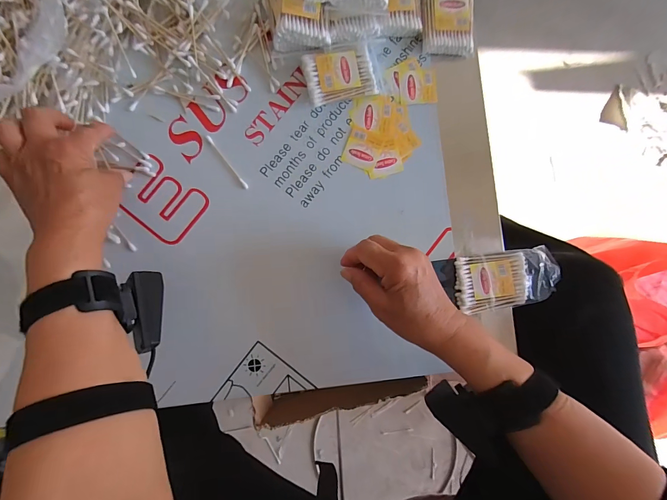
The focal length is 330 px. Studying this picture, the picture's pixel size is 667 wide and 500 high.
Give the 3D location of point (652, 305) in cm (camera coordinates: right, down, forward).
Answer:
(45.1, 7.8, 47.0)

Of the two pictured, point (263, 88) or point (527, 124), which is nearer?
point (263, 88)

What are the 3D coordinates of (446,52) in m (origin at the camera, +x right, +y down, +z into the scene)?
(0.128, -0.223, 0.377)

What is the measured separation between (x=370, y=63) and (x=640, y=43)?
1.009m

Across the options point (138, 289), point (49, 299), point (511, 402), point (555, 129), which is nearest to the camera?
point (49, 299)

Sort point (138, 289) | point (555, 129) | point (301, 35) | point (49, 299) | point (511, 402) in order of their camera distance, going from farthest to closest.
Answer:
point (555, 129) → point (301, 35) → point (138, 289) → point (511, 402) → point (49, 299)

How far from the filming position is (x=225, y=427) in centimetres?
79.2

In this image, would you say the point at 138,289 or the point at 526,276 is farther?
the point at 526,276

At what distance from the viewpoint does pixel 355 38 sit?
1.210 ft

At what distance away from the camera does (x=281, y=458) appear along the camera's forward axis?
793mm

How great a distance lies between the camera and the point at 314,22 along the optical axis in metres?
0.348

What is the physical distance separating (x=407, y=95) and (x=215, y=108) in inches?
8.56

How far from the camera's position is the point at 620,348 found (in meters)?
0.341

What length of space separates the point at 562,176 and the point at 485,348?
2.563 ft

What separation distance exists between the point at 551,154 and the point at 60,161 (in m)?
0.988

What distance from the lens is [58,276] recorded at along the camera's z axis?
0.249 m

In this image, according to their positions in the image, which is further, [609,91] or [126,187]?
[609,91]

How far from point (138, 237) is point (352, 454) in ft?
2.364

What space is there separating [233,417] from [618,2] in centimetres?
148.2

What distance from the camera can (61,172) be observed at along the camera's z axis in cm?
27.6

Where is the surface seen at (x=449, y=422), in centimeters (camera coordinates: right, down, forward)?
(10.4, 15.4, 29.8)

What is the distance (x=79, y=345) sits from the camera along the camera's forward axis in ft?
0.759

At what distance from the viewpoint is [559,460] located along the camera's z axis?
252 mm
